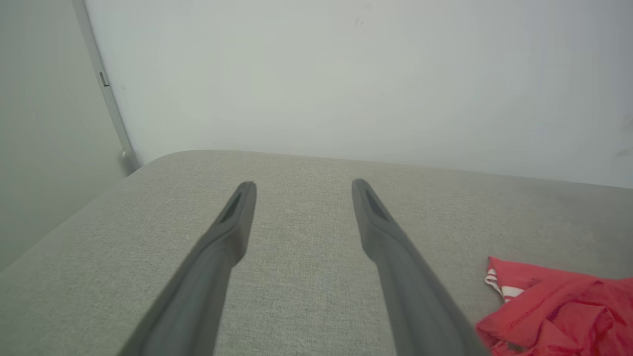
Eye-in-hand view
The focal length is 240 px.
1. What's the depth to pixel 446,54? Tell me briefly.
Roughly 53.8 centimetres from the viewpoint.
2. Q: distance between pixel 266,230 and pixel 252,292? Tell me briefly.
About 8.0 centimetres.
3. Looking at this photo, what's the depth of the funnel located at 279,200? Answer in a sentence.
This image doesn't seem to have a funnel in it.
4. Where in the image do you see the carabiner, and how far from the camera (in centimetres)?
The camera can't see the carabiner from here.
